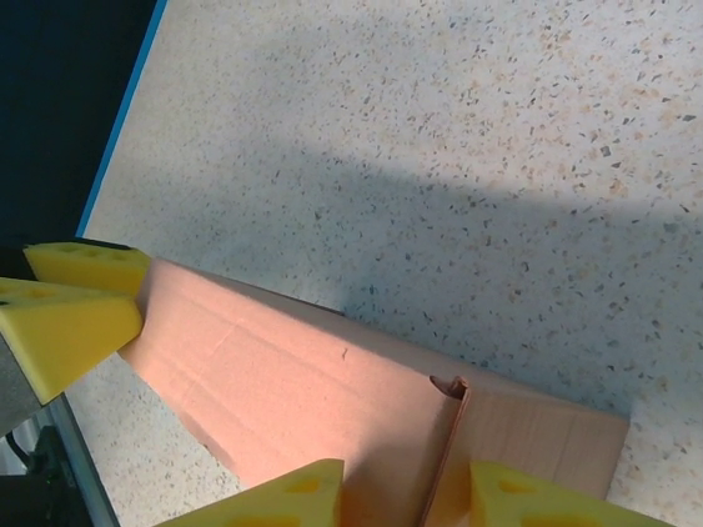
<question>How far does the paper box at [281, 384] sit to either side of the jaws?</question>
<answer>I'd say 0.030m left.</answer>
<question>How far ahead, along the approach direction, is the paper box at [281, 384] from the gripper fingers?</question>
<answer>Estimated 0.027m.</answer>
